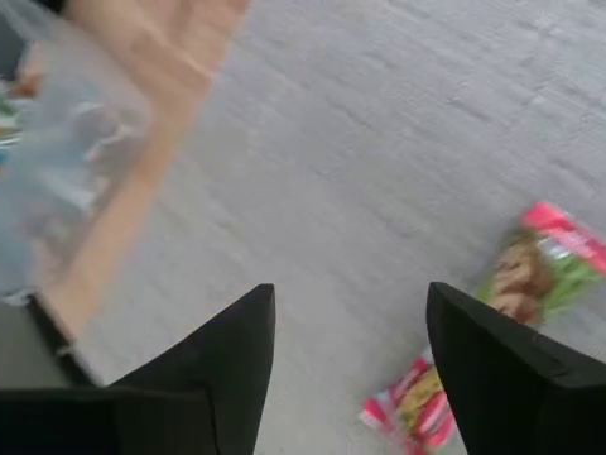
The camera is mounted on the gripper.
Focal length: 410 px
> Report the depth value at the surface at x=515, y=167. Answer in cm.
~18.9 cm
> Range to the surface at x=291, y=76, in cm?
~24.1 cm
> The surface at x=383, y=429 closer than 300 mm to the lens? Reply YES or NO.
YES
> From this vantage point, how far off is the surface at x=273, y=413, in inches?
~9.7 in
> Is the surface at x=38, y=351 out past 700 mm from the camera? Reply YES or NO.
NO
